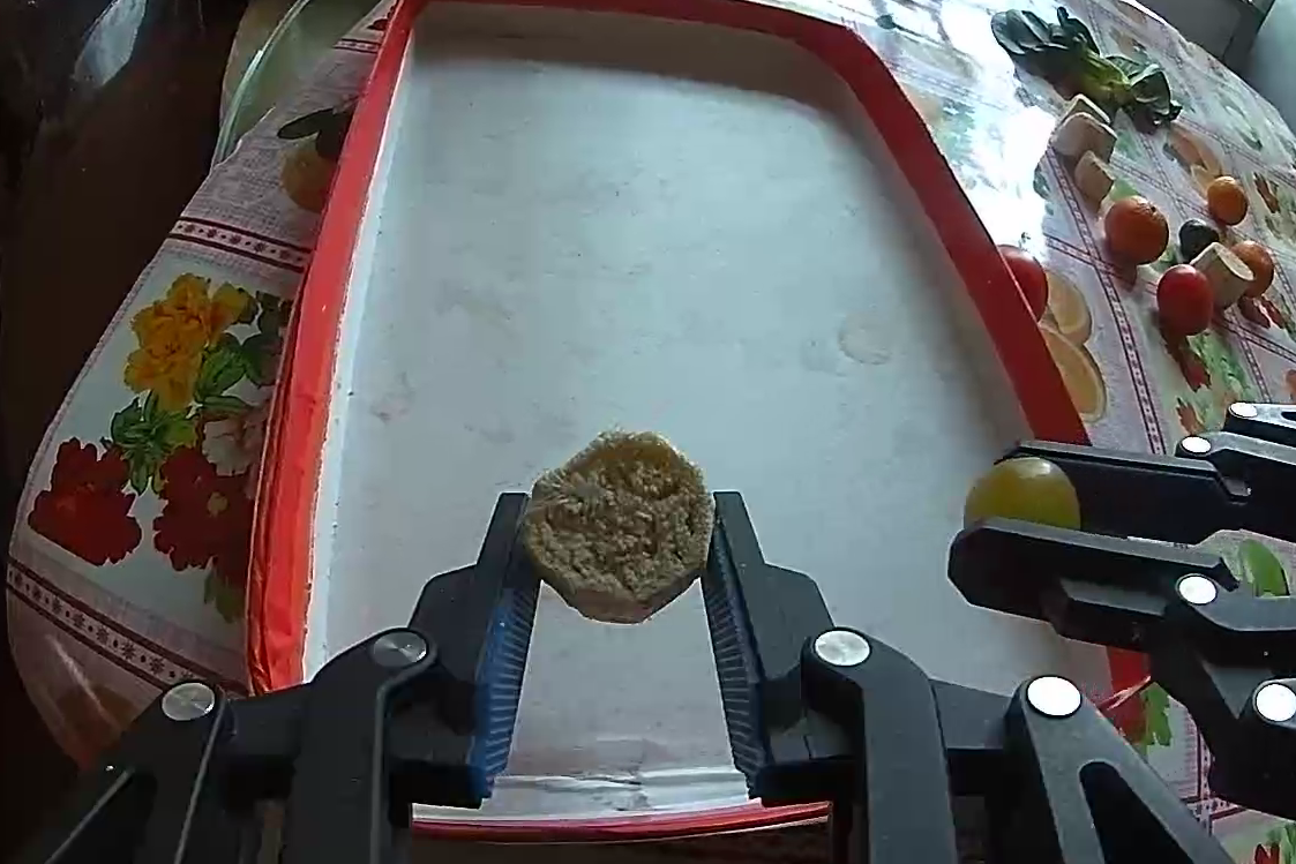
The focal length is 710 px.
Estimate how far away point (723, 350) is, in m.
0.20
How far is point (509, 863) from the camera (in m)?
0.11
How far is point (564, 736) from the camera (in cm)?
13.0
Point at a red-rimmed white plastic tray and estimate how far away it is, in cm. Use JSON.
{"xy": [681, 216], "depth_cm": 23.8}
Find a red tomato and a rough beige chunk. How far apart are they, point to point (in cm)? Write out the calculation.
Red tomato: pixel (1186, 305), depth: about 25.3 cm
Rough beige chunk: pixel (616, 528), depth: about 9.6 cm
Offset across the image: about 26.8 cm
Depth offset = 25.3 - 9.6 = 15.7 cm
Total distance = sqrt(offset across the image^2 + depth offset^2) = sqrt(26.8^2 + 15.7^2) = 31.1 cm
